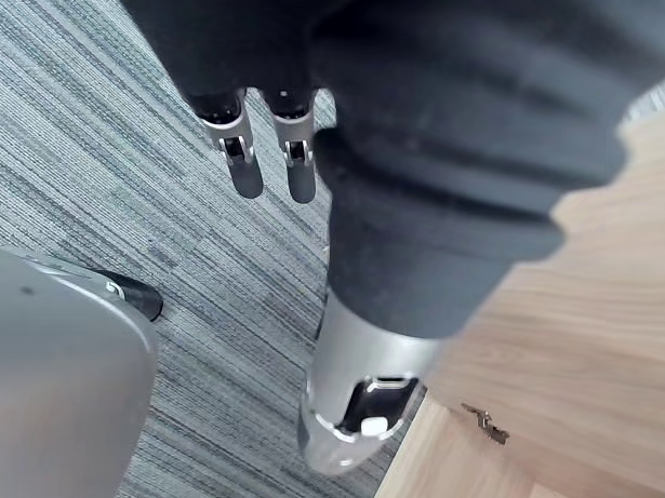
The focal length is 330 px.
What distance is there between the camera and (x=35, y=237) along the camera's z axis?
1.549 ft

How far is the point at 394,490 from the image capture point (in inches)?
24.98

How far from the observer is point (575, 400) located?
36.8 cm

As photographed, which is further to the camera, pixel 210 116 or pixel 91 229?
pixel 91 229

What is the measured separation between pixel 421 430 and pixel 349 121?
775 mm

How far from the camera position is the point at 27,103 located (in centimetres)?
48.8

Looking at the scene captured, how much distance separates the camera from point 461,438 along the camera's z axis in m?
0.674

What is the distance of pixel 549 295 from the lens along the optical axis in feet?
0.989

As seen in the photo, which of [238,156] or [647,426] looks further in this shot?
[647,426]

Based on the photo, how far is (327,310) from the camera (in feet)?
0.249

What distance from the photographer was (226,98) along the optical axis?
0.116 m

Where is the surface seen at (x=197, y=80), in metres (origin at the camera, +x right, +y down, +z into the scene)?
(-0.028, -0.036, 0.071)

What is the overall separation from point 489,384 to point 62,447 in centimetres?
50.3

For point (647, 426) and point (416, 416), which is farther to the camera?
point (416, 416)

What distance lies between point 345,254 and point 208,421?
594 millimetres

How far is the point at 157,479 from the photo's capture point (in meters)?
0.499

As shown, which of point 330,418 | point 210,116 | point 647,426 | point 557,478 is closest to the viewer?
point 330,418

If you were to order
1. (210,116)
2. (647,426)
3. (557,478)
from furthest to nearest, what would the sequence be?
1. (557,478)
2. (647,426)
3. (210,116)

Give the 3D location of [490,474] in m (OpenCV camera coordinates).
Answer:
(0.345, 0.493, 0.692)

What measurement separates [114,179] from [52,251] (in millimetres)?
135

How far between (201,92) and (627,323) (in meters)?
0.343

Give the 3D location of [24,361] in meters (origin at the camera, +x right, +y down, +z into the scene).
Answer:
(-0.156, 0.057, 0.166)

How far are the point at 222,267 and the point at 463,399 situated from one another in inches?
19.70
